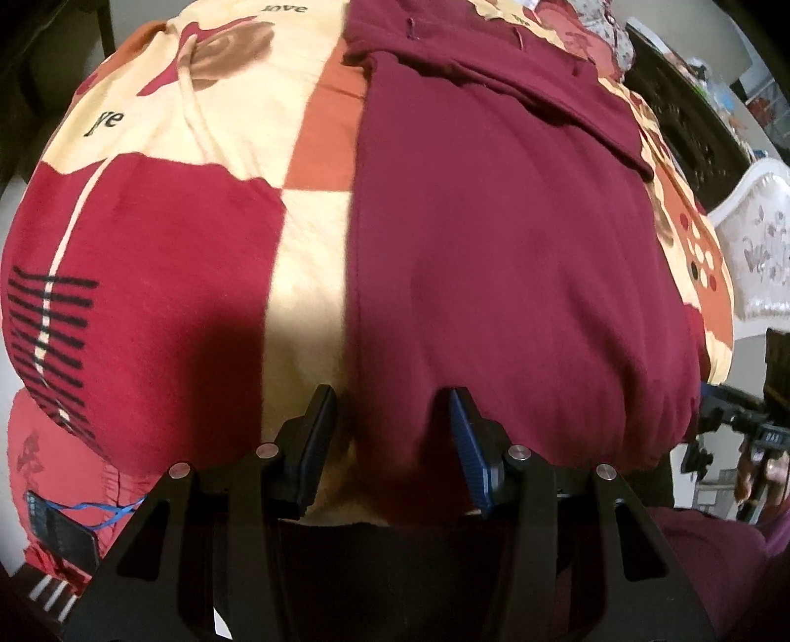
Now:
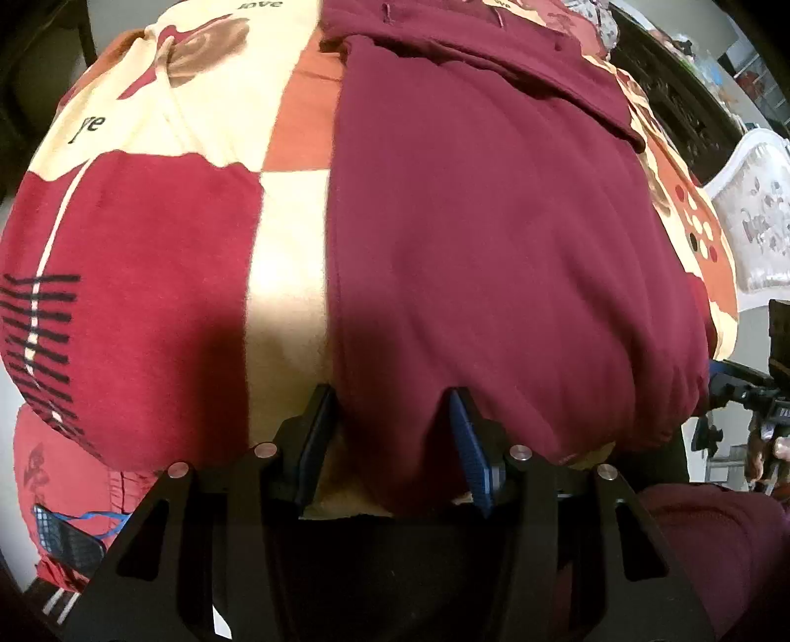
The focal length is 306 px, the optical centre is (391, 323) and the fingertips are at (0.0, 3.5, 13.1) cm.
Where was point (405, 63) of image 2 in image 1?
[427, 84]
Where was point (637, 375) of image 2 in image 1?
[628, 404]
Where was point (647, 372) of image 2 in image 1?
[638, 400]
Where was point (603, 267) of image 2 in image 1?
[603, 298]
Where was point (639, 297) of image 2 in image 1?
[635, 328]
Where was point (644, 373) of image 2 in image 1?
[635, 401]
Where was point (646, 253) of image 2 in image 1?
[646, 284]
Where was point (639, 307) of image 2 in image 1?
[634, 338]
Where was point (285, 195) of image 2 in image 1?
[306, 216]
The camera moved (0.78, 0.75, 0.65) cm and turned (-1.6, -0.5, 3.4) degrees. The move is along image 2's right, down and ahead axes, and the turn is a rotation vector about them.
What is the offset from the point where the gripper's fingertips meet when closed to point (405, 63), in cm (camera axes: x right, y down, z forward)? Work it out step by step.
In image 1: (427, 84)
Lens distortion: too large to triangulate
Estimated depth ~ 17.3 cm
Right of the camera ~ 1.1 cm
Down from the camera ~ -20.2 cm
From the fingertips = (right, down, depth) - fingertips = (1.1, -20.2, 17.3) - (0.0, 3.5, 13.1) = (1.1, -23.7, 4.2) cm
Between the fingers? no
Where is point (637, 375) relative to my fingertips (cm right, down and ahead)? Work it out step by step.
In image 1: (628, 404)
Lens distortion: too large to triangulate
Estimated depth ~ 15.1 cm
Right of the camera ~ 16.3 cm
Down from the camera ~ 3.4 cm
From the fingertips = (right, down, depth) - fingertips = (16.3, 3.4, 15.1) - (0.0, 3.5, 13.1) = (16.3, -0.1, 2.0) cm
Between the fingers? no
